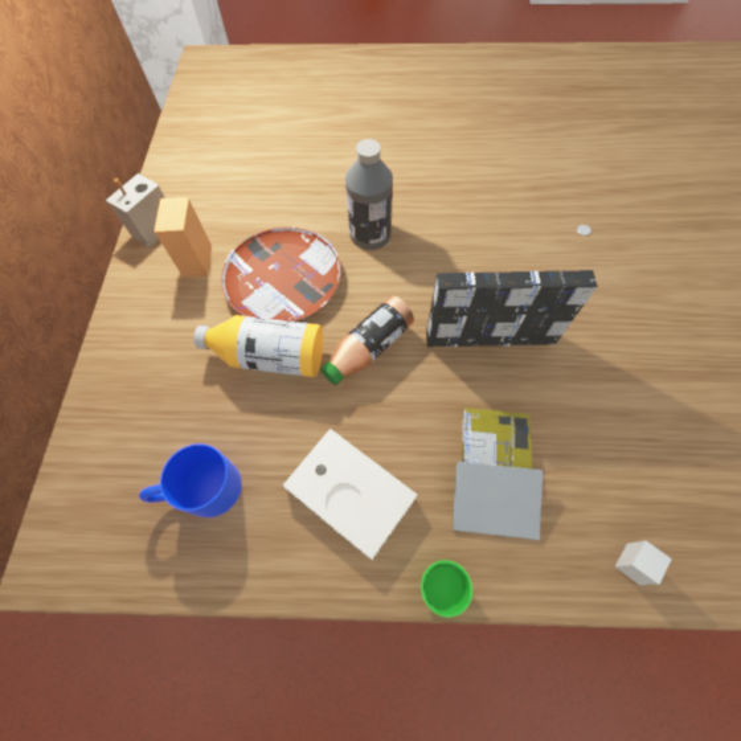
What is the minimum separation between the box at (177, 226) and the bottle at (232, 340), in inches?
4.4
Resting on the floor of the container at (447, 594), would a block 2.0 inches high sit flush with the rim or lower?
no
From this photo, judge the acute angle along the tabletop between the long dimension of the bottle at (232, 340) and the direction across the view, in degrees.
8
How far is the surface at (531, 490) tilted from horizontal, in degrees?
17
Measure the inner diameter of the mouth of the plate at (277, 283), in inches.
6.6
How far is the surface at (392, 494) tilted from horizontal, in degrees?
0
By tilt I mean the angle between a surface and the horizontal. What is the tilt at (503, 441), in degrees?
0
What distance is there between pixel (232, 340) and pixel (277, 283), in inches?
5.7
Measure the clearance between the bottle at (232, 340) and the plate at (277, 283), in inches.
0.4
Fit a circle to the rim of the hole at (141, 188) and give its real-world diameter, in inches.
0.8
